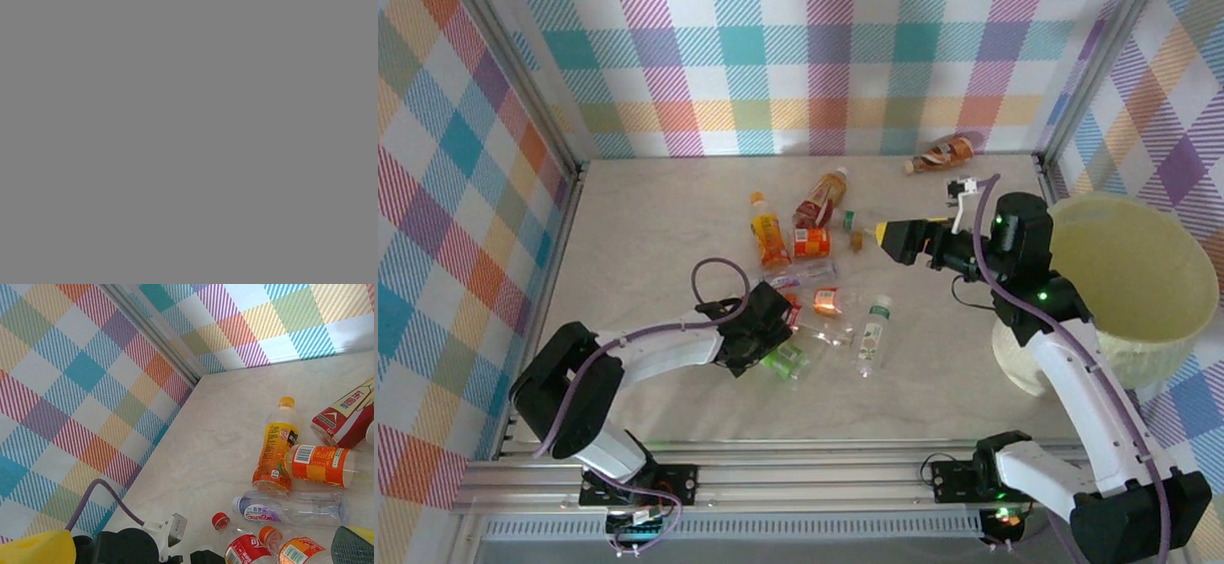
**am i left of the orange bottle at (275, 450)
Yes or no?**
Yes

**find the forward offset of the orange bottle at (275, 450) from the fingertips along the tool axis
Give it in meters.**
0.333 m

